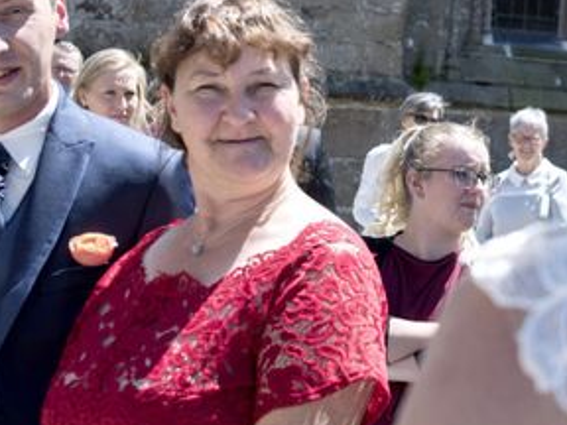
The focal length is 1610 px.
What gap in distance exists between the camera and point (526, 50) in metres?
12.8

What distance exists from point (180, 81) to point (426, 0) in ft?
31.1

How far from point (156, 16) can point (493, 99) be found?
2.69 metres

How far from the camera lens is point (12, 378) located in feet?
10.9

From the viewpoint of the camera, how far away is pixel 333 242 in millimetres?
2928

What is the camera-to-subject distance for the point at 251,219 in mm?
3075

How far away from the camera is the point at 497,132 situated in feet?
40.3

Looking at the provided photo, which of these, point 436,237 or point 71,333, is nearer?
point 71,333

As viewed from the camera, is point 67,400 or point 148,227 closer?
point 67,400

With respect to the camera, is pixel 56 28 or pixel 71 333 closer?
pixel 71 333

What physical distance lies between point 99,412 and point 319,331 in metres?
0.43

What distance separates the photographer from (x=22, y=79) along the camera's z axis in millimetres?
3597

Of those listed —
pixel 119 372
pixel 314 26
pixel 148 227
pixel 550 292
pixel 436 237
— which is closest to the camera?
pixel 550 292

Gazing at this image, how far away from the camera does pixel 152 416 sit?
9.17 feet

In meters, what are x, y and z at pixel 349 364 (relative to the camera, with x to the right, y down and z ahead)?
(0.11, 0.26, 2.75)

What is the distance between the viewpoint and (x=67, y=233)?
11.4ft

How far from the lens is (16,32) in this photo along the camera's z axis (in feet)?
11.7

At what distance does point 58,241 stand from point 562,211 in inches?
255

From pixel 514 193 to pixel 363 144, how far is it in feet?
7.27

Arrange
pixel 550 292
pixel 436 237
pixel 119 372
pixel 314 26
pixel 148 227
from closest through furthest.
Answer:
pixel 550 292 < pixel 119 372 < pixel 148 227 < pixel 436 237 < pixel 314 26

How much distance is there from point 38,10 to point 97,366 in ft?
3.39

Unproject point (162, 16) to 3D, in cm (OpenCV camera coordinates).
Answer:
(-94, -152, 1260)

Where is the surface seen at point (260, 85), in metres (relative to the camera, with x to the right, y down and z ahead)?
(-0.04, -0.25, 3.17)
